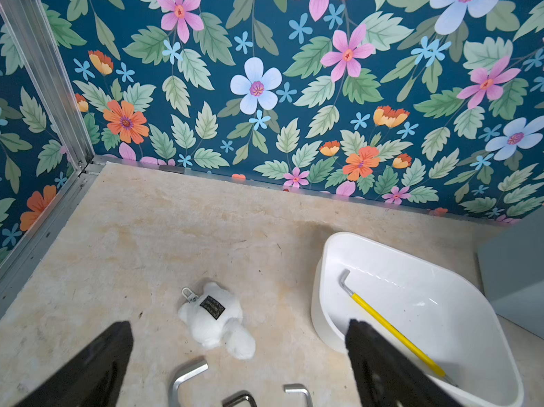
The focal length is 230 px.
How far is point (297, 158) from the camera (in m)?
0.49
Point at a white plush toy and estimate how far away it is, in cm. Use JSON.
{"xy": [217, 323], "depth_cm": 28.2}
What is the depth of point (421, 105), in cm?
40.3
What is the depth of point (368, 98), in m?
0.40
